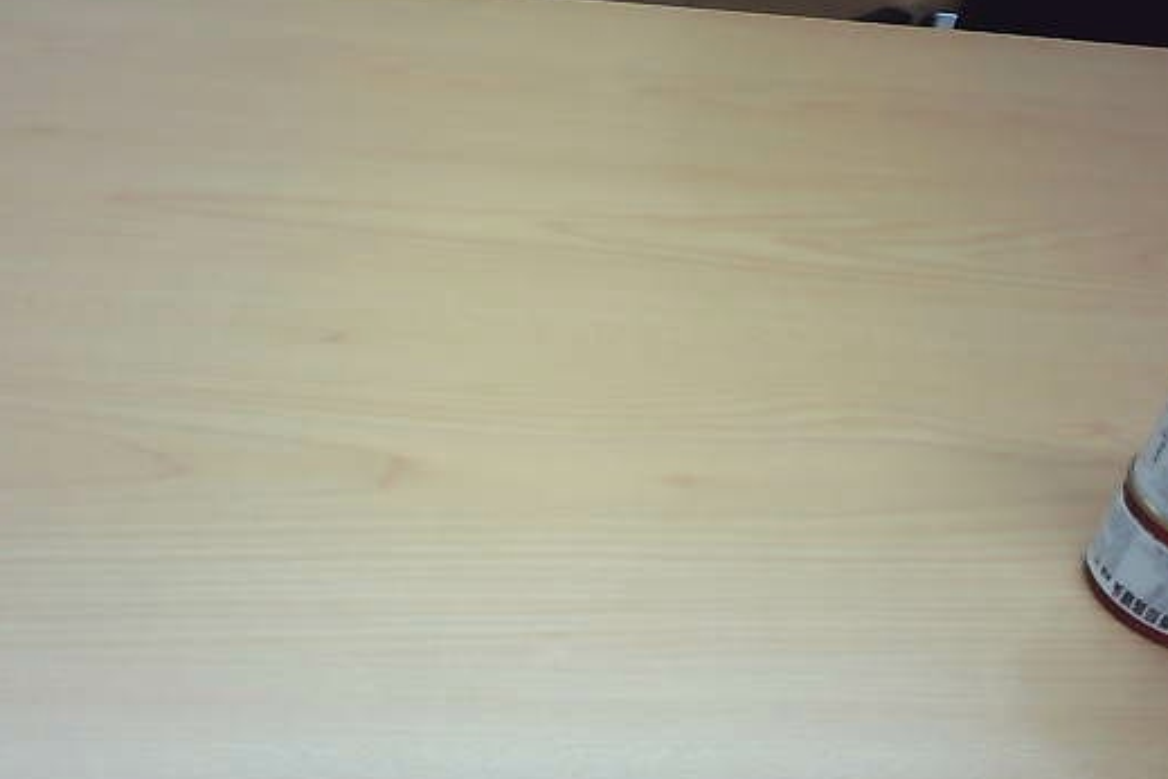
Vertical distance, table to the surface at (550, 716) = 0 millimetres.
